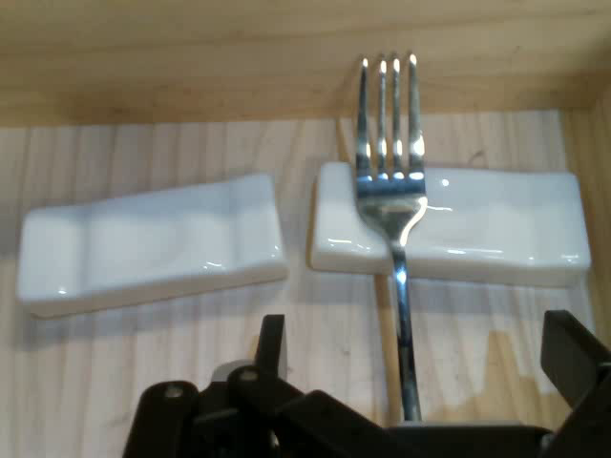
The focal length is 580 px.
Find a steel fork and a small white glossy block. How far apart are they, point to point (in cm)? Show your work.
Steel fork: pixel (391, 193), depth: about 22.3 cm
Small white glossy block: pixel (147, 247), depth: about 22.9 cm
Offset in the image plane: about 9.8 cm
Depth offset = 22.9 - 22.3 = 0.6 cm
Straight-line distance = sqrt(offset in the image plane^2 + depth offset^2) = sqrt(9.8^2 + 0.6^2) = 9.8 cm
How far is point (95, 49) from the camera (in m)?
0.215
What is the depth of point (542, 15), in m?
0.201
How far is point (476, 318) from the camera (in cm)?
23.2
